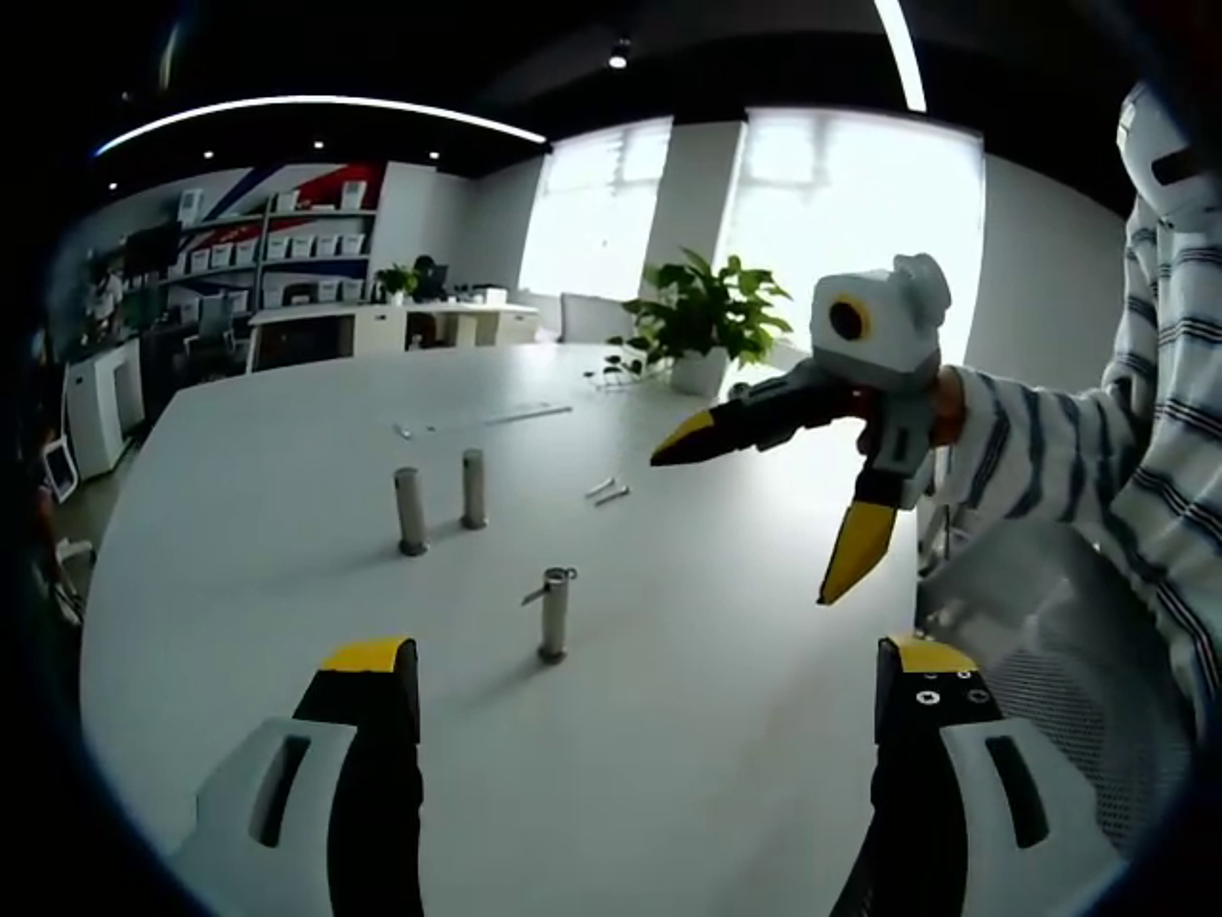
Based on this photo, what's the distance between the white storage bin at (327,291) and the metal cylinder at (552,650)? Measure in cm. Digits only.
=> 497
